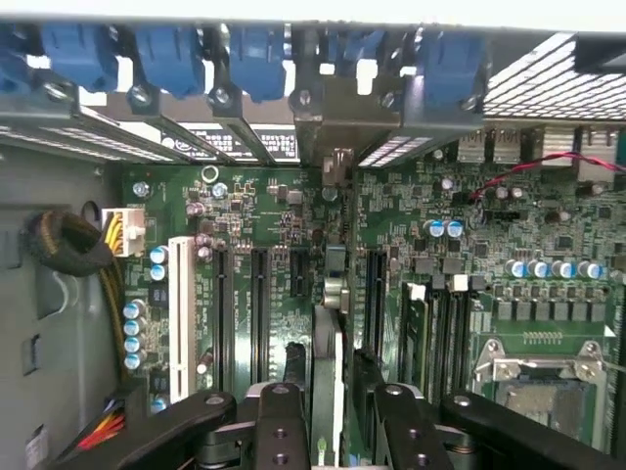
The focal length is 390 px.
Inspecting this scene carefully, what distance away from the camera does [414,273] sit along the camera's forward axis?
0.683 ft

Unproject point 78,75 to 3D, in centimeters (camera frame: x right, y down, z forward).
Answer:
(-5.2, -3.7, 8.5)

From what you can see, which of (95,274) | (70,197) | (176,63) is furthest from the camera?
(95,274)

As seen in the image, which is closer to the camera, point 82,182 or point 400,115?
point 400,115

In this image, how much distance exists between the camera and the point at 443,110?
95 mm

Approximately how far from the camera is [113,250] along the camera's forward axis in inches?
6.87

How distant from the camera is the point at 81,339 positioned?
0.596 feet

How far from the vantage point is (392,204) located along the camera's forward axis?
0.206m

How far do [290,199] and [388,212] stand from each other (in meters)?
0.053

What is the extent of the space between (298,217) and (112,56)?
128mm

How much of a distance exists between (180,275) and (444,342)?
0.479ft

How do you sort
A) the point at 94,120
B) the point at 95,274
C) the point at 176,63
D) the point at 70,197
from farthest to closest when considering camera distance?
the point at 95,274, the point at 70,197, the point at 94,120, the point at 176,63

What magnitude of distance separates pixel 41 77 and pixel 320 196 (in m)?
0.134

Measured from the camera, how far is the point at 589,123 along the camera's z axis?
16.8cm

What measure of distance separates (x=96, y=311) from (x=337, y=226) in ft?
0.429

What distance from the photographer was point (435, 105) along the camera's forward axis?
0.093 m

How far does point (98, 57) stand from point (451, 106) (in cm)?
8.2

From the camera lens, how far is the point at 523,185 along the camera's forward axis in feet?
0.673

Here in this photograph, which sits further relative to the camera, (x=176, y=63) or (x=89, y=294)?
(x=89, y=294)

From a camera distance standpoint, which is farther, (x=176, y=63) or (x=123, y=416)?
(x=123, y=416)

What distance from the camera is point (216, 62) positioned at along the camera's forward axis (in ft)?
0.294

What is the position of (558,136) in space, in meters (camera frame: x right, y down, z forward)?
(0.113, -0.047, 0.176)

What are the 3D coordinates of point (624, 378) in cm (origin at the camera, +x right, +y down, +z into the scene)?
(17.5, 7.8, 21.4)
